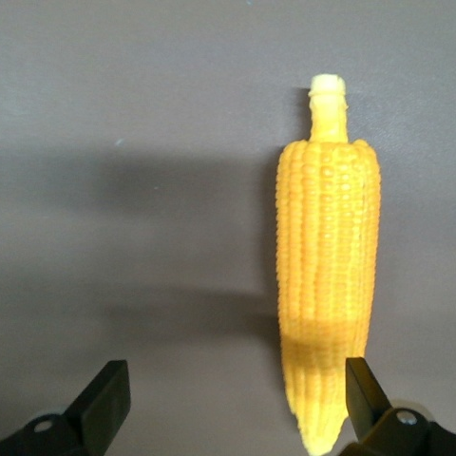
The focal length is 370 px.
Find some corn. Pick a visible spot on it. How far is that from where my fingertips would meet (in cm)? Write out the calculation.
Where the fingertips would meet: at (238, 363), depth ~ 16.4 cm
Corn: at (329, 275), depth ~ 16.3 cm
Forward = object depth - fingertip depth = 16.3 - 16.4 = -0.1 cm
Right of the fingertips ~ 4.0 cm
Down from the fingertips ~ -3.9 cm
Total distance = sqrt(forward**2 + right**2 + down**2) = sqrt((-0.1)**2 + 4.0**2 + (-3.9)**2) = 5.6 cm
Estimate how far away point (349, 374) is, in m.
0.141
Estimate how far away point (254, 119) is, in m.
0.195
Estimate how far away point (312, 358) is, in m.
0.174
